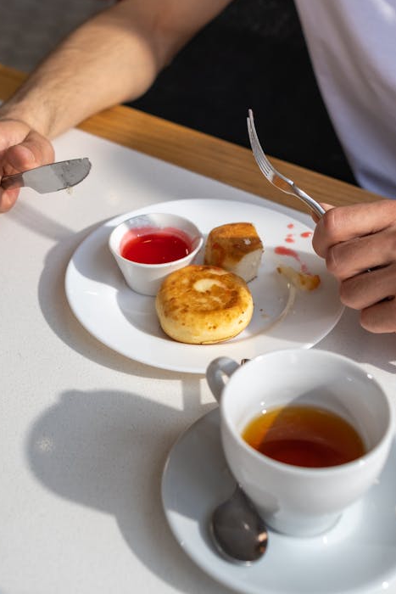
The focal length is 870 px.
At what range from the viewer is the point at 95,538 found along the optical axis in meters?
0.69

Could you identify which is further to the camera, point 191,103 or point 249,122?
point 191,103

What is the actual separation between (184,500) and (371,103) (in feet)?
2.80

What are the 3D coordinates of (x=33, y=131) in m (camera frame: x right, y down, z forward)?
(-0.20, -0.20, 1.06)

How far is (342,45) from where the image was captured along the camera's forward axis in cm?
135

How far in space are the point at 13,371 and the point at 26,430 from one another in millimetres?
80

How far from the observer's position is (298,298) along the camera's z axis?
920mm

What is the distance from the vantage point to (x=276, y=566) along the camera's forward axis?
0.65 metres

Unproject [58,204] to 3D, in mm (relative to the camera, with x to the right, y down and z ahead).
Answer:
(-173, -114, 1069)

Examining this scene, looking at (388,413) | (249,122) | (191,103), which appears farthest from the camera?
(191,103)

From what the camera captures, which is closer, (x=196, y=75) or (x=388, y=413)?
(x=388, y=413)

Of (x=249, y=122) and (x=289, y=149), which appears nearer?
(x=249, y=122)

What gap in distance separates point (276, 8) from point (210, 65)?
0.16m

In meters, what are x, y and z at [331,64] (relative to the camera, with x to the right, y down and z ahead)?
(0.22, -0.38, 1.39)

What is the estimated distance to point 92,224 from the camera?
3.40 ft

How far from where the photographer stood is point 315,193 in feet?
3.55

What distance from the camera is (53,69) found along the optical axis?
1233mm

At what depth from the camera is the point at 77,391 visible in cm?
82

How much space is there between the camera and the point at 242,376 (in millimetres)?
686

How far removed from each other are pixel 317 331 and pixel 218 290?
107mm

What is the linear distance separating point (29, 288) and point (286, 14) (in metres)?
0.84

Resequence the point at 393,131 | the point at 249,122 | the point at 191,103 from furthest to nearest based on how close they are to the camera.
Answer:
the point at 191,103 → the point at 393,131 → the point at 249,122

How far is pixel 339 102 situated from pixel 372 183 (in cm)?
14
